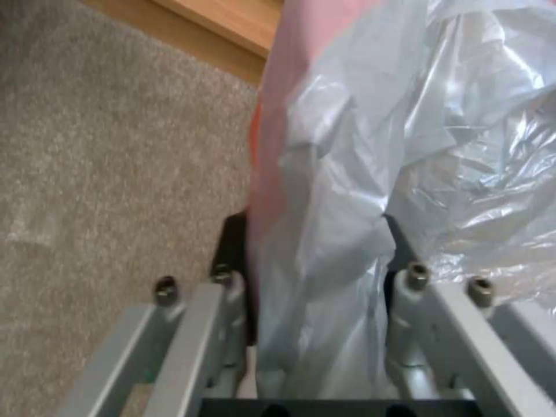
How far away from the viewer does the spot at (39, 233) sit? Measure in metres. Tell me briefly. The spot at (39, 233) is at a depth of 0.290 meters.
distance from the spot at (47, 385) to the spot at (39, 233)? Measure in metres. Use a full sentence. The spot at (47, 385) and the spot at (39, 233) sit about 0.113 meters from each other.
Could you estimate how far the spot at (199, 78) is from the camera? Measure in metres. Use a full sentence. The distance from the camera to the spot at (199, 78) is 0.406 meters.
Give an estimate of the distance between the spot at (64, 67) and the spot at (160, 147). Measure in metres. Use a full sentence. The spot at (64, 67) and the spot at (160, 147) are 0.134 meters apart.
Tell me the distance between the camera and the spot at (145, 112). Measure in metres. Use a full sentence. From the look of it, the spot at (145, 112) is 0.369 meters from the camera.
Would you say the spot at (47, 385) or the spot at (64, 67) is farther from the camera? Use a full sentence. Checking the spot at (47, 385) against the spot at (64, 67), the farther from the camera turns out to be the spot at (64, 67).
